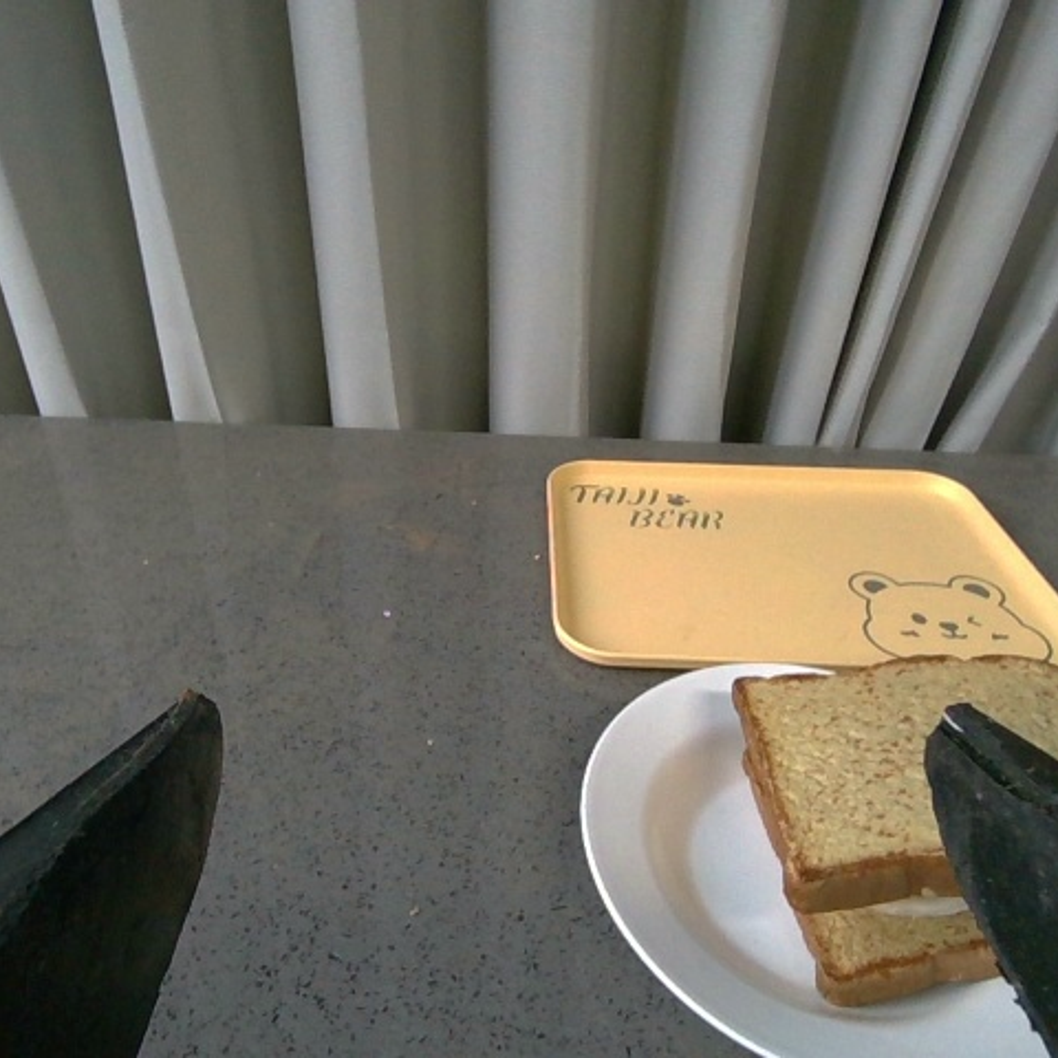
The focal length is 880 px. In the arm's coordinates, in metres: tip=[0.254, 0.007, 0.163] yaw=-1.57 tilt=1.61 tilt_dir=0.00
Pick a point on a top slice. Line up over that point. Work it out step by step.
Top slice: pixel (878, 748)
Going straight down, the gripper lands: below the picture
Gap right in the picture ≈ 0.150 m
Gap up in the picture ≈ 0.186 m
Picture right, in the arm's axes = (cos(yaw), sin(yaw)) = (cos(-1.57), sin(-1.57)) = (0.001, -1.000)
Picture up, in the arm's axes = (-sin(yaw), cos(yaw)) = (1.000, 0.001)
Move = gap right * picture right + gap up * picture up = 0.150 * (0.001, -1.000) + 0.186 * (1.000, 0.001) = (0.186, -0.150) m
Target = tip + move = (0.254, 0.007) + (0.186, -0.150) = (0.440, -0.143) m
Length of the move = sqrt(0.186^2 + (-0.150)^2) = 0.239 m
Lined up already (within 0.02 m)? 0.239 >= 0.02, so no
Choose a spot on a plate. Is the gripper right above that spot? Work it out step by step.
Plate: pixel (666, 849)
Going straight down, the gripper lands: below the picture
Gap right in the picture ≈ 0.073 m
Gap up in the picture ≈ 0.186 m
Picture right, in the arm's axes = (cos(yaw), sin(yaw)) = (cos(-1.57), sin(-1.57)) = (0.001, -1.000)
Picture up, in the arm's axes = (-sin(yaw), cos(yaw)) = (1.000, 0.001)
Move = gap right * picture right + gap up * picture up = 0.073 * (0.001, -1.000) + 0.186 * (1.000, 0.001) = (0.186, -0.073) m
Target = tip + move = (0.254, 0.007) + (0.186, -0.073) = (0.440, -0.066) m
Length of the move = sqrt(0.186^2 + (-0.073)^2) = 0.200 m
Lined up (within 0.02 m)? 0.200 >= 0.02, so no
